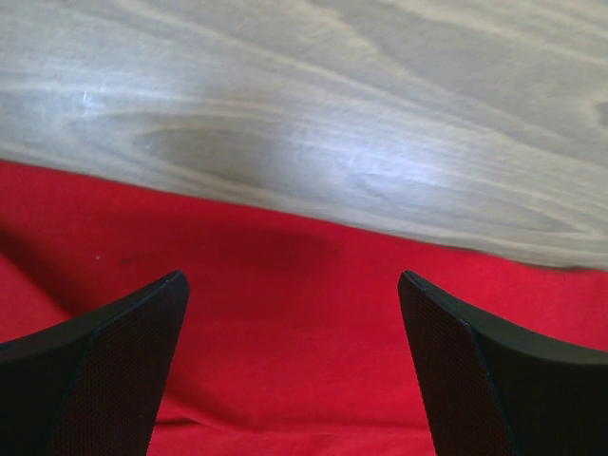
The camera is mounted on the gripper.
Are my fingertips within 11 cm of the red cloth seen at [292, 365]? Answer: yes
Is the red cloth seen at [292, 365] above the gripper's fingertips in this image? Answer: no
